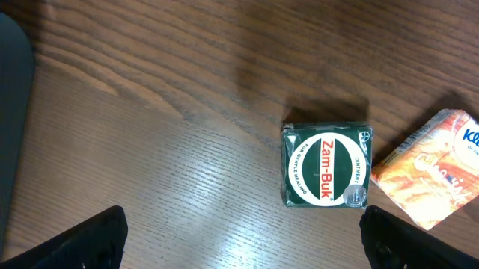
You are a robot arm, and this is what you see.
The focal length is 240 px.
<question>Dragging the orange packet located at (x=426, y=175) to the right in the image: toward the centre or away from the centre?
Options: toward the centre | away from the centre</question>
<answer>away from the centre</answer>
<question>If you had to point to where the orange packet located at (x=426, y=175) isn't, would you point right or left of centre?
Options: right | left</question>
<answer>left</answer>
